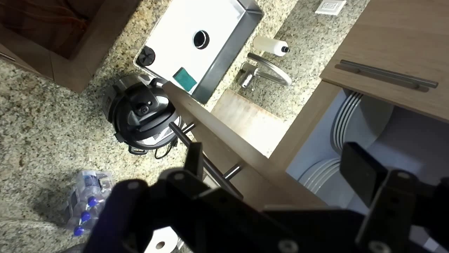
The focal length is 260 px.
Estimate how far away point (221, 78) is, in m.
1.227
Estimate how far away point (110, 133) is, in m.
1.029
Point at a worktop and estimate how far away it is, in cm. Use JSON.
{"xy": [28, 141], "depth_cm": 88.3}
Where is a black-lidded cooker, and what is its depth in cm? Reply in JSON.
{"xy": [140, 121], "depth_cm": 81.0}
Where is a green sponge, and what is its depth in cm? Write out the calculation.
Location: (184, 80)
Opposite edges: (177, 72), (192, 87)
Apparent size = √((192 − 177)² + (87 − 72)²) = 21 px
Real size ≈ 10.9 cm
Distance from the camera = focal length × real size ÷ apparent size = 260 × 10.9 ÷ 21 = 135.0 cm
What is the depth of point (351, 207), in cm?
76.8
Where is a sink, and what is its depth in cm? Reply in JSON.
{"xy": [224, 58], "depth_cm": 126.6}
